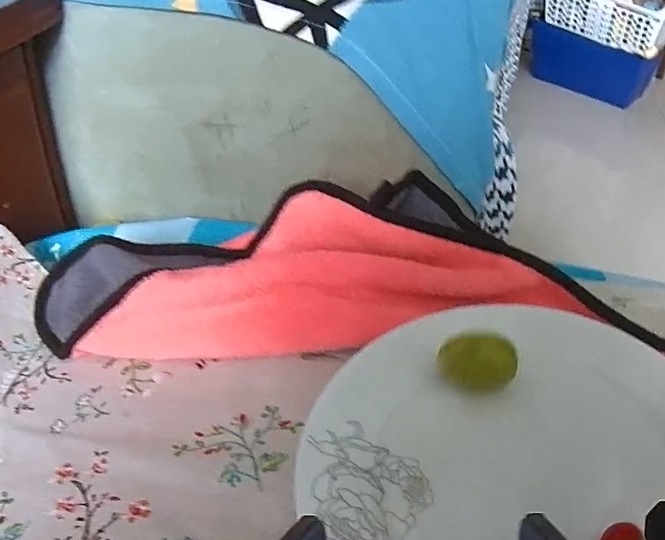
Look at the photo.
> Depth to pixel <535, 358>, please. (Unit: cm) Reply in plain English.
Measured from the camera, pixel <535, 358> is 27.2 centimetres away.
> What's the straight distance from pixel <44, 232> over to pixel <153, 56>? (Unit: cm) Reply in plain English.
The distance from pixel <44, 232> to pixel <153, 56> is 15.5 centimetres.
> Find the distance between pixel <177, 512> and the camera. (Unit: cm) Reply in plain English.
The depth of pixel <177, 512> is 21.6 centimetres.
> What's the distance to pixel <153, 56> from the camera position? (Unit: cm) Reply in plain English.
The distance between the camera and pixel <153, 56> comes out to 35.0 centimetres.
